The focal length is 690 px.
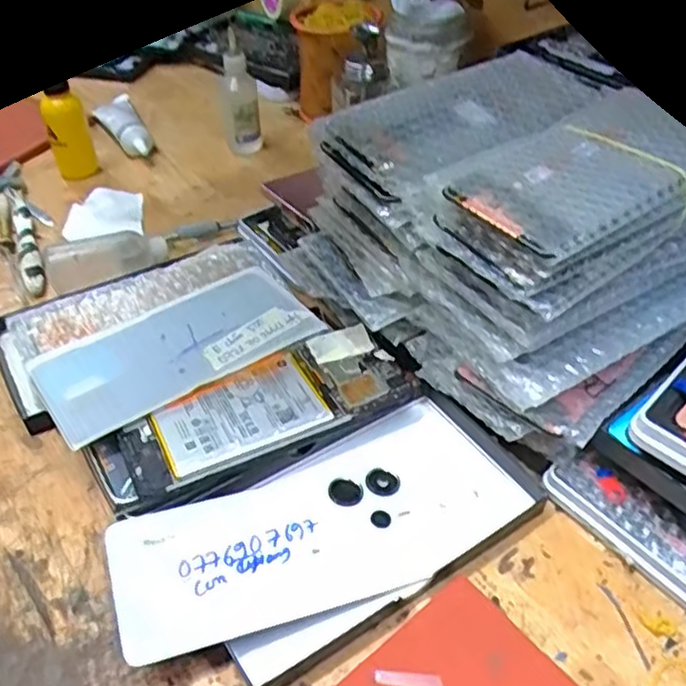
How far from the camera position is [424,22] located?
0.53 meters

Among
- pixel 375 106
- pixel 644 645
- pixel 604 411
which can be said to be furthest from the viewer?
pixel 375 106

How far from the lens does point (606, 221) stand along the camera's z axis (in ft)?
1.03

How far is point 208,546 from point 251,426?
0.234ft

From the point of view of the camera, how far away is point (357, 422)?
0.39m

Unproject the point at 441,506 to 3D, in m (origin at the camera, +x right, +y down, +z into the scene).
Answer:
(0.053, 0.088, 0.369)

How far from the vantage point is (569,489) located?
1.200ft

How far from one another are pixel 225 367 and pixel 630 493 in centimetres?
23.4

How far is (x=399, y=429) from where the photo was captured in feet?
1.35

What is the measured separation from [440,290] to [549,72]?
17.6 centimetres

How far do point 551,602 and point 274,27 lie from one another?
0.60 meters

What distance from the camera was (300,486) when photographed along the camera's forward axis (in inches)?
14.68

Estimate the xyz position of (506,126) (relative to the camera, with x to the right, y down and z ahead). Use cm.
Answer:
(9.1, -12.1, 38.2)

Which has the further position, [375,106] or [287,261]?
[287,261]

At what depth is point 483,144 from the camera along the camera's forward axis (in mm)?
368

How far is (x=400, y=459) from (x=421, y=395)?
0.153ft

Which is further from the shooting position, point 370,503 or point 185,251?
point 185,251

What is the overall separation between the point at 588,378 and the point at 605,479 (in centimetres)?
5.4

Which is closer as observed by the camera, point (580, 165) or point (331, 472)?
point (580, 165)

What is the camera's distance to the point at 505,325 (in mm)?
339

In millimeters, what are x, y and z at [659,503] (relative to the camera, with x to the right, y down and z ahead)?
(163, 83, 352)

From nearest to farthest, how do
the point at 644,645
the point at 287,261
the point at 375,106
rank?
the point at 644,645 → the point at 375,106 → the point at 287,261

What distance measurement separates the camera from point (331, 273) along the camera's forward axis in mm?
422
